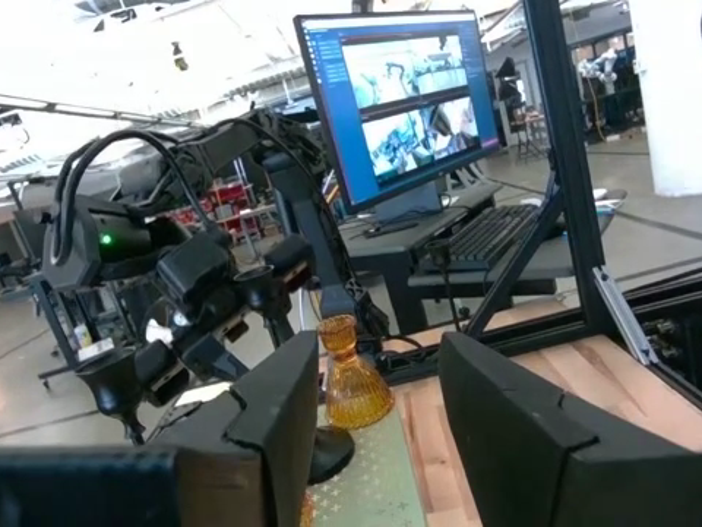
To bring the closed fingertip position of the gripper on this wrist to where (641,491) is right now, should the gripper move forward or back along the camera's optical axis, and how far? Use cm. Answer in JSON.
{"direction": "back", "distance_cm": 6.3}

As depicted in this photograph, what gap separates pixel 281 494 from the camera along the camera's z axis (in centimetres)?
6.9

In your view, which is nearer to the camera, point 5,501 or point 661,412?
point 5,501

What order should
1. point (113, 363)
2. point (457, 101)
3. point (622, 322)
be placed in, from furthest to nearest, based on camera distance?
1. point (457, 101)
2. point (622, 322)
3. point (113, 363)

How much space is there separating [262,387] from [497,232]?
3.390 ft

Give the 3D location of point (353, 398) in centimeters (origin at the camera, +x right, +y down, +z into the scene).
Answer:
(0.2, 12.5, 43.7)

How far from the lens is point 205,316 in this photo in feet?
1.28

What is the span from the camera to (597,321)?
713 millimetres

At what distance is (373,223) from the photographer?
128.7 centimetres

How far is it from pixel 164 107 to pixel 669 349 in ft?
15.34

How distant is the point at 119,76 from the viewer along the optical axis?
432.0 centimetres

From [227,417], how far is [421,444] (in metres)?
0.58

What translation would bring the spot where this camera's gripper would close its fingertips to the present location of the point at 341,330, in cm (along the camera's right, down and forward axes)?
(-1.6, 4.1, 32.7)

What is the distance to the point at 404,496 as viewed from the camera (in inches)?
12.88

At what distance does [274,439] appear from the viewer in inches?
2.49

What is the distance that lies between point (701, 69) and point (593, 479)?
14.134 feet

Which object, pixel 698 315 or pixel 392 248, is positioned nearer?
pixel 698 315

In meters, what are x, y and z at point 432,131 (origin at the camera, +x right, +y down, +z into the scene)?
(0.183, -0.301, 1.084)

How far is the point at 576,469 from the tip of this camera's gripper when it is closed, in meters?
0.06

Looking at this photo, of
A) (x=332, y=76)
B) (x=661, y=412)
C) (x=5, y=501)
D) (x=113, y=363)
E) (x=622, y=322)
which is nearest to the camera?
(x=5, y=501)

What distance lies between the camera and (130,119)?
4.55 metres

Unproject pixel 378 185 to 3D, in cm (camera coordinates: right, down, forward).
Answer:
(5.4, -16.0, 97.7)

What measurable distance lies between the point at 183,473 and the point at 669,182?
444.5cm

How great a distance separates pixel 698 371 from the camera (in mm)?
715

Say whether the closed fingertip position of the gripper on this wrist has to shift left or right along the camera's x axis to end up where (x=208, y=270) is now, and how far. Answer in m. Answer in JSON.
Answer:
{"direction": "left", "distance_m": 0.119}

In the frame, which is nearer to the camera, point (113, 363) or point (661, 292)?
point (113, 363)

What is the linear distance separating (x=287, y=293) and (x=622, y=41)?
5.59 m
